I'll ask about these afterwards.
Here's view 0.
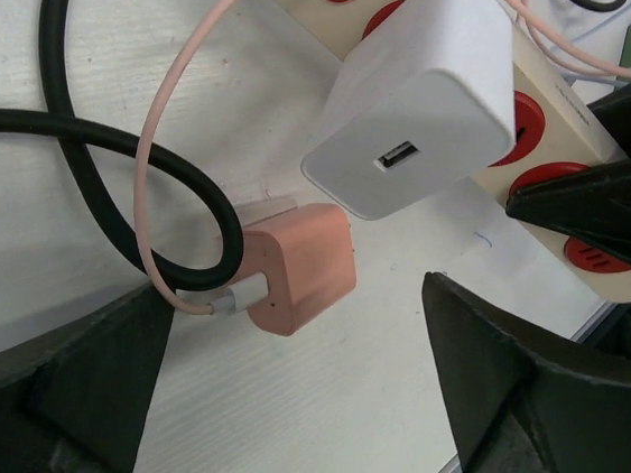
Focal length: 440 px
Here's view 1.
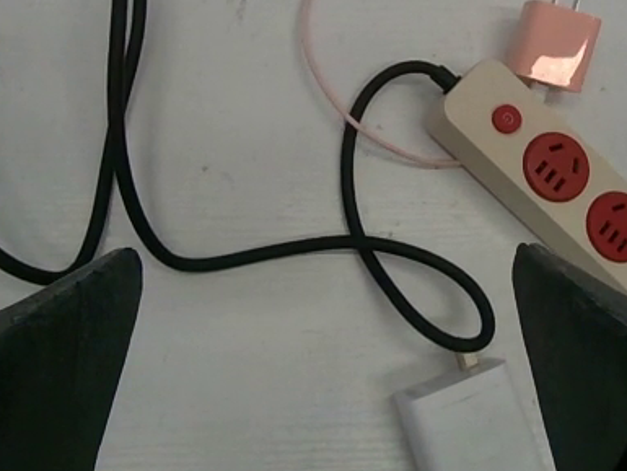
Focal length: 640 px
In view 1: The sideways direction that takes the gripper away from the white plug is left.
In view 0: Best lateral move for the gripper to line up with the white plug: right.
